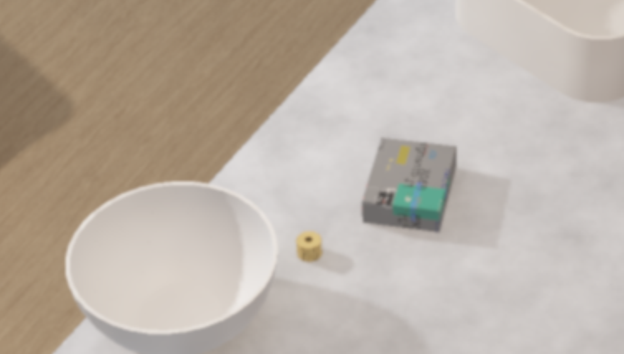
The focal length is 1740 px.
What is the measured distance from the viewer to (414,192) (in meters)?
1.588

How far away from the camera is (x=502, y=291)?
153.1cm

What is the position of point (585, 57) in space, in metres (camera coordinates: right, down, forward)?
(0.259, -0.114, 1.675)

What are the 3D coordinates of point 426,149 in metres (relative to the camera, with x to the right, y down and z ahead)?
(0.106, -0.025, 1.630)

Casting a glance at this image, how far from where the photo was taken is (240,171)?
5.455 ft

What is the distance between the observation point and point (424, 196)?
5.198 ft

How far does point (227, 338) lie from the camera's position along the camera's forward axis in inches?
57.05

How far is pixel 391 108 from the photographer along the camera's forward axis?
171.9 centimetres

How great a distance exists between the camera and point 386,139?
1643 mm

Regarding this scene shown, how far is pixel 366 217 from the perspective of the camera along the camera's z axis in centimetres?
159.6

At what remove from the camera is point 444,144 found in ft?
5.360

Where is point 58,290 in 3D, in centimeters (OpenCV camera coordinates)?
(-41.7, 18.7, 285.7)
